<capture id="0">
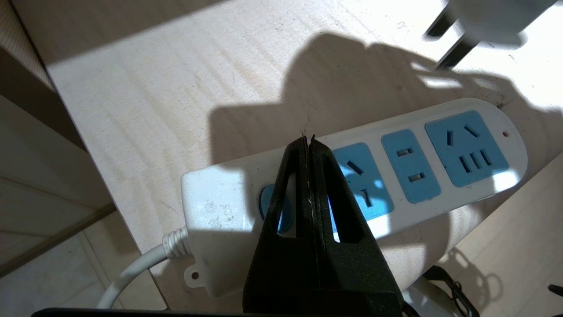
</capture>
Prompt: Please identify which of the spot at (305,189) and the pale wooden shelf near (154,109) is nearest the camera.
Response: The spot at (305,189)

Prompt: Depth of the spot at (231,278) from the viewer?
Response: 116 millimeters

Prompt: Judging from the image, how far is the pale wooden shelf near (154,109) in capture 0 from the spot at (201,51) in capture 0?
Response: 50 millimeters

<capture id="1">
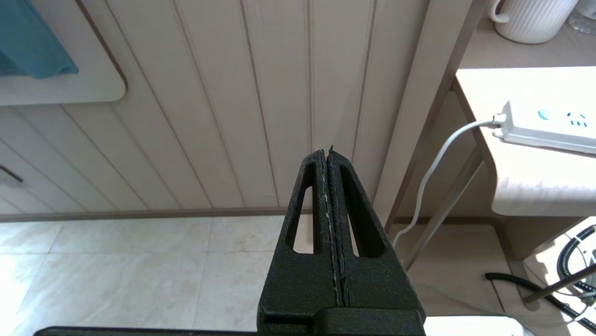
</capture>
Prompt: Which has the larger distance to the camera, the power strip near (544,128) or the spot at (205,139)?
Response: The spot at (205,139)

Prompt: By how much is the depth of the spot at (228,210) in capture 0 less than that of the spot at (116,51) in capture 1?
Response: 421 millimeters

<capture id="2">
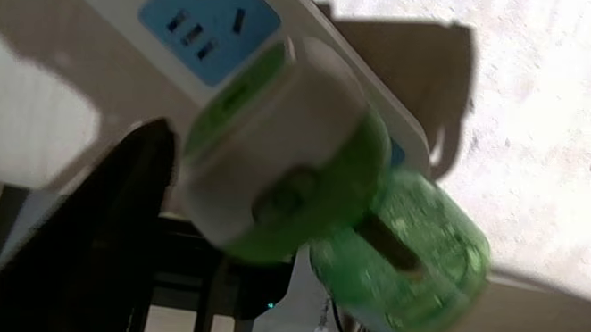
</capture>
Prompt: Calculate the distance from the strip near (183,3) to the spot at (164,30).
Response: 12 millimeters

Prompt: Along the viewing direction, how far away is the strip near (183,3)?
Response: 210 millimeters

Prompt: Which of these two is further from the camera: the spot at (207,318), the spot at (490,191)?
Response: The spot at (207,318)

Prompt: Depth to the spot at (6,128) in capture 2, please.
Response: 245 millimeters

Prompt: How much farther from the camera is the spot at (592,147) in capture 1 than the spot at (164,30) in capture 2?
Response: 127 millimeters

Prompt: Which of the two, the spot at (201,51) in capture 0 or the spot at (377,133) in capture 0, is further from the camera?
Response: The spot at (201,51) in capture 0

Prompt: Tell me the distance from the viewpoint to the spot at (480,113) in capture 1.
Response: 405 millimeters

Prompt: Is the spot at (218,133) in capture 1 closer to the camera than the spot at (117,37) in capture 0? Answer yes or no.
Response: No

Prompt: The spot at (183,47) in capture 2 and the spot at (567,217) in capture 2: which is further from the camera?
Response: The spot at (567,217) in capture 2

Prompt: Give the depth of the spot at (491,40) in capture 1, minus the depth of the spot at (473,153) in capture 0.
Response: 376 millimeters

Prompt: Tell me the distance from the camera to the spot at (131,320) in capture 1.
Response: 978 millimeters

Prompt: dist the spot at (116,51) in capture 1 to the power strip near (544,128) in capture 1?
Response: 670 millimeters

